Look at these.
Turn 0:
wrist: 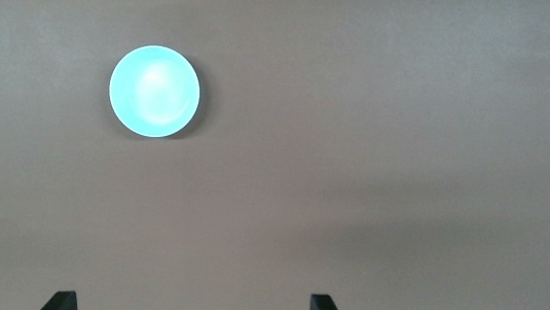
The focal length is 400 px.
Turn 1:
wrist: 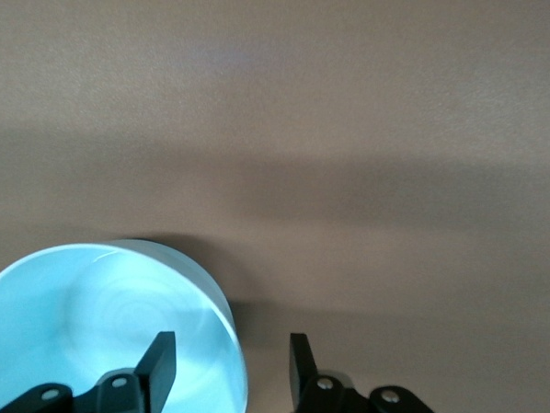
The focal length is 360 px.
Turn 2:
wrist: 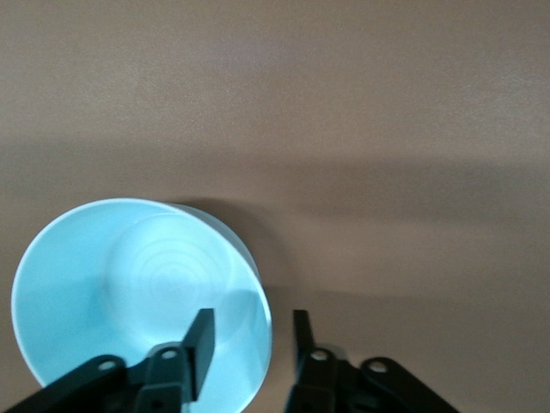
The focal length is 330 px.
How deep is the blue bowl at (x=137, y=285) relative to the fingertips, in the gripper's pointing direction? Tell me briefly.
That'd be 2.3cm.

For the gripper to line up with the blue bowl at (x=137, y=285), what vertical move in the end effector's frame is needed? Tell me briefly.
Moving 1.4cm up aligns it.

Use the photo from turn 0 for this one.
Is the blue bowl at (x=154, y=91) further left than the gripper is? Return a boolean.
true

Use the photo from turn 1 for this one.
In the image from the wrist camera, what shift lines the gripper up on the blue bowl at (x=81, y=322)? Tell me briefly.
Adjust 8.2cm to the left and 0.4cm up.

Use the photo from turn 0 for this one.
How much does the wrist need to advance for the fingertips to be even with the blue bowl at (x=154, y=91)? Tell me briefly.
Close to 41.2cm.

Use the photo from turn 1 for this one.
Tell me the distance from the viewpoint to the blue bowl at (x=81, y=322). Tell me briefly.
I'd say 18.6cm.

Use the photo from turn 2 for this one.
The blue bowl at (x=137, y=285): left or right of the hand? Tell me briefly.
The blue bowl at (x=137, y=285)? left.

